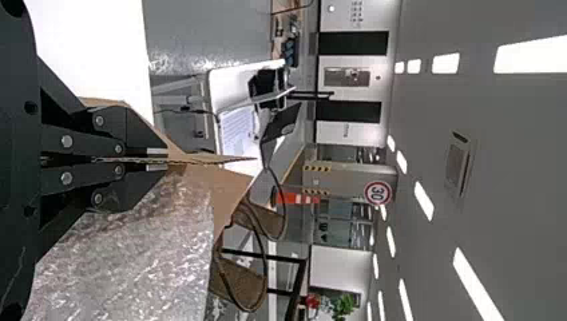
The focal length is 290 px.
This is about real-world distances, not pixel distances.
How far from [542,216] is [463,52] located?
8.280 feet

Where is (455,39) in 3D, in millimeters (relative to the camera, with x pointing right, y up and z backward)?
(2476, 1733, -4151)

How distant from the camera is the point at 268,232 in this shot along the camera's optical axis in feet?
7.094

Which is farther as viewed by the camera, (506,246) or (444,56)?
(444,56)

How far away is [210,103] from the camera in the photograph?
1030mm

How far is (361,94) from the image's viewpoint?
9.584 metres

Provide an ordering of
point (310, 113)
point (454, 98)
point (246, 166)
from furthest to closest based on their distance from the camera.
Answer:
point (310, 113), point (454, 98), point (246, 166)

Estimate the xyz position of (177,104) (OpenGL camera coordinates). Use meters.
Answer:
(-0.428, 0.217, -1.156)

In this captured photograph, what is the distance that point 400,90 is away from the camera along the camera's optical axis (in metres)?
7.730

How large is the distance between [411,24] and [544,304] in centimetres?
660.9

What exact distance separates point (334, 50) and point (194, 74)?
7.924 meters

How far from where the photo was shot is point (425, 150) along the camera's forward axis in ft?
17.107

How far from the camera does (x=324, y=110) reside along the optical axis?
10.127 m

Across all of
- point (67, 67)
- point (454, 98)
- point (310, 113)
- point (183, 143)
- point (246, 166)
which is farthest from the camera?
point (310, 113)

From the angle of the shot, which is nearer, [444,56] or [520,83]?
[520,83]

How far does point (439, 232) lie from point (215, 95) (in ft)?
14.180

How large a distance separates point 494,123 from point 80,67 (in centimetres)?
355.8

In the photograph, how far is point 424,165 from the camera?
17.113ft

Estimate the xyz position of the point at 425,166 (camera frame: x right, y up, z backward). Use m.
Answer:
(2.533, -0.134, -5.154)

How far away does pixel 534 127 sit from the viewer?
2348 mm

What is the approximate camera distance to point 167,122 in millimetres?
2010

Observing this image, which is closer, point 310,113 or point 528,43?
point 528,43

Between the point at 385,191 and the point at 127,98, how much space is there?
496.5 centimetres
